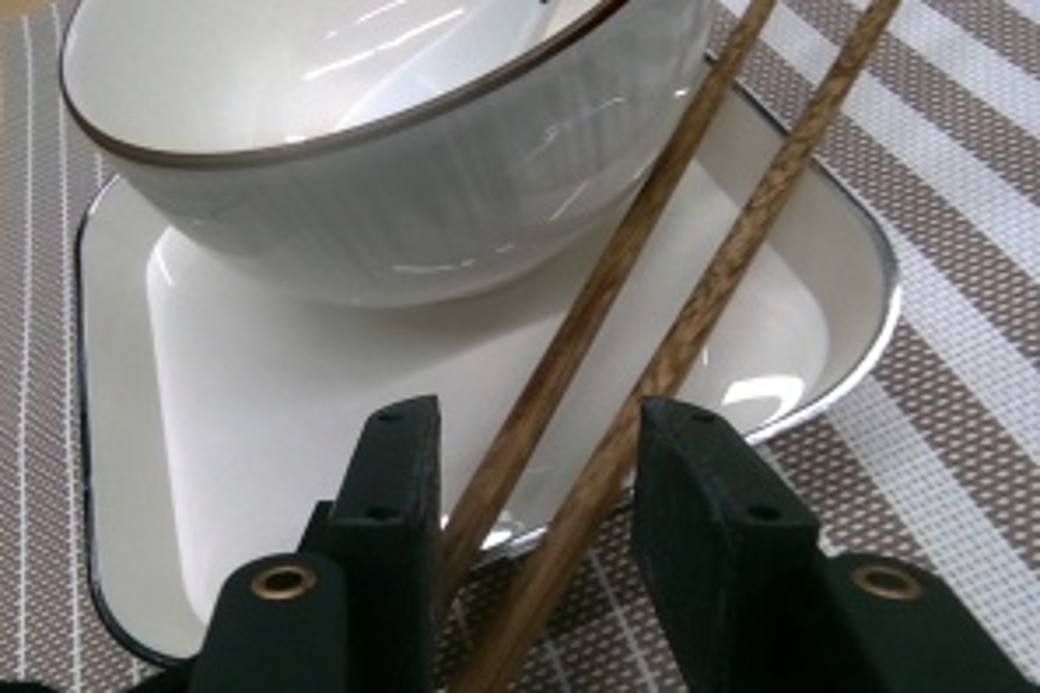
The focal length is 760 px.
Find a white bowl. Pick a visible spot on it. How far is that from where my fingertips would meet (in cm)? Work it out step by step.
Where the fingertips would meet: pixel (531, 471), depth: about 11.4 cm
White bowl: pixel (379, 145), depth: about 9.7 cm
Ahead = object depth - fingertip depth = 9.7 - 11.4 = -1.7 cm
Right of the fingertips: about -2.1 cm
Down from the fingertips: about -4.3 cm
Total distance = sqrt(ahead^2 + right^2 + down^2) = sqrt((-1.7)^2 + (-2.1)^2 + (-4.3)^2) = 5.1 cm
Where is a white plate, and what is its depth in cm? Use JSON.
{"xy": [239, 376], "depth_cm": 17.6}
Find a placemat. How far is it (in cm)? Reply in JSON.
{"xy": [1003, 463], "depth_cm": 12.2}
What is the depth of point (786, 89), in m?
0.177
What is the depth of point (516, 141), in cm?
10.2
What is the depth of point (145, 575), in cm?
14.5
